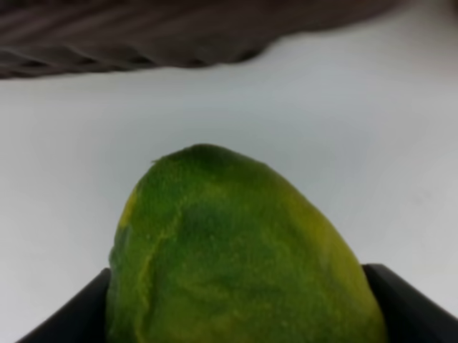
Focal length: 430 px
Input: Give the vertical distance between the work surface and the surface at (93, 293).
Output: 85 mm
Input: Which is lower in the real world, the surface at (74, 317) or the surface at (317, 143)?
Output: The surface at (317, 143)
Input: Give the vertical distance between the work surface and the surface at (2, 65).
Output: 17 mm
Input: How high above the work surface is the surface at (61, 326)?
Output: 94 mm
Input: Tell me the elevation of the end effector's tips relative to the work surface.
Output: 49 mm
